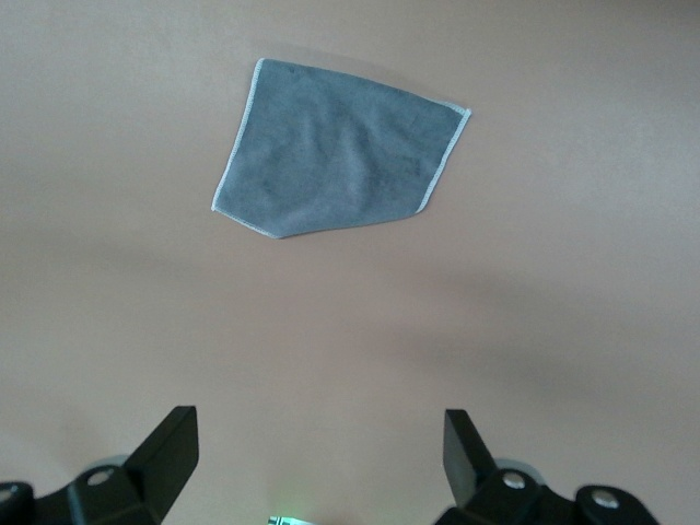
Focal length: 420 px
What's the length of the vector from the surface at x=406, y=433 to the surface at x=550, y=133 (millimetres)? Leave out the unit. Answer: 435
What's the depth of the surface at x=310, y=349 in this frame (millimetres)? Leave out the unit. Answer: 569
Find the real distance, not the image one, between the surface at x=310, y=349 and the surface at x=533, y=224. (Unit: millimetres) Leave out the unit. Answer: 328
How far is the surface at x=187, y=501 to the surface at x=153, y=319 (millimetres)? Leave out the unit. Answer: 294
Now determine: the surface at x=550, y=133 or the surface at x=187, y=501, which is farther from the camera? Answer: surface at x=187, y=501
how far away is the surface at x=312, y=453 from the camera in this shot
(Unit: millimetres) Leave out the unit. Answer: 608
